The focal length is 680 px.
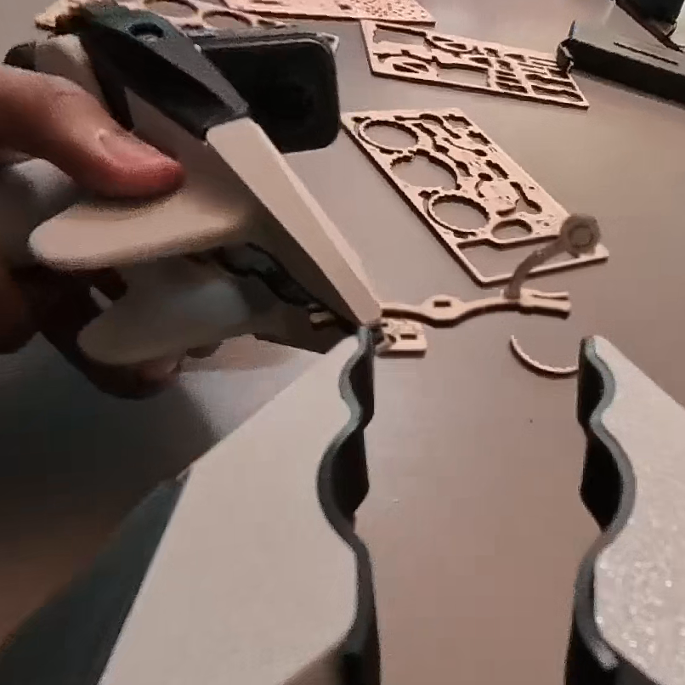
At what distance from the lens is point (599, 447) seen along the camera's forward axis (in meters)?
0.095

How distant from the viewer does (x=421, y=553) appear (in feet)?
0.735

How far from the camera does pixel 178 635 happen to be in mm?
74

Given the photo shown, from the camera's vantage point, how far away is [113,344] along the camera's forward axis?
0.186m

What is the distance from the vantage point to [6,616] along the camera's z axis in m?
0.203

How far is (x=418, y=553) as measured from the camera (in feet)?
0.735

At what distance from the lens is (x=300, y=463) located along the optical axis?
0.319ft

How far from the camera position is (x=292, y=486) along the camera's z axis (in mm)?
93
